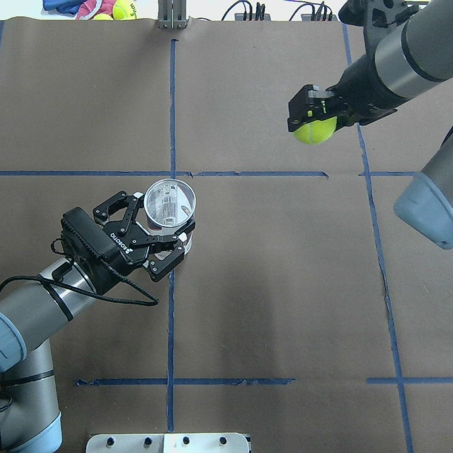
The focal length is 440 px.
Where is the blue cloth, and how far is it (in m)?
(65, 7), 1.178 m
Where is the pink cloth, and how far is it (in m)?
(107, 6), 1.154 m
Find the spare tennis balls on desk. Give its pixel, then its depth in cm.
(123, 9), 111.3 cm
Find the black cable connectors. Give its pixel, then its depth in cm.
(258, 13), 111.5 cm
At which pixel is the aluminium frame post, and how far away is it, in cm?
(171, 13), 99.1 cm
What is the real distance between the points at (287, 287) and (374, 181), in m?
0.29
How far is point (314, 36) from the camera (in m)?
1.03
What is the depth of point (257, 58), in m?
1.00
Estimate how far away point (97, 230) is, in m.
0.53
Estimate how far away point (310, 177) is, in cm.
89.7
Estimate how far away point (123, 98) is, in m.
0.96
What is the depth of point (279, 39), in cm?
102.2
